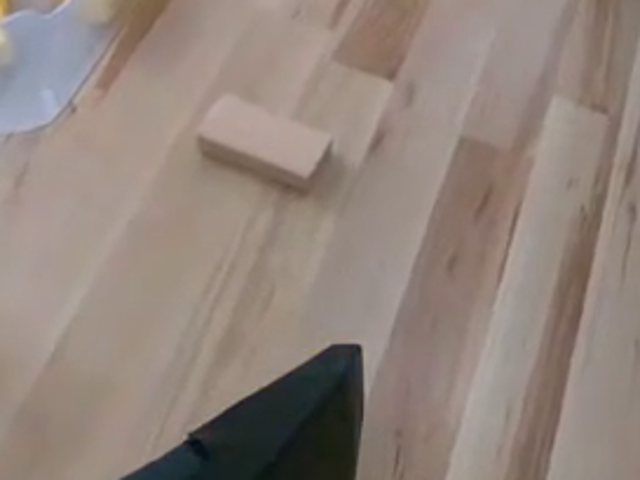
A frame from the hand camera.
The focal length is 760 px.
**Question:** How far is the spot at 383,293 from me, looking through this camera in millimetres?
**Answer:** ~369mm.

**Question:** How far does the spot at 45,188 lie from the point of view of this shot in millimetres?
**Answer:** ~389mm.

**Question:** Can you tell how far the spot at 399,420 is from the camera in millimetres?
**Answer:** ~340mm.

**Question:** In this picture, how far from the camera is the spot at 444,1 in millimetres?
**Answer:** ~463mm.

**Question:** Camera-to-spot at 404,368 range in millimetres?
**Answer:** ~351mm.

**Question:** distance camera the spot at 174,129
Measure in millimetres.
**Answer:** ~409mm.

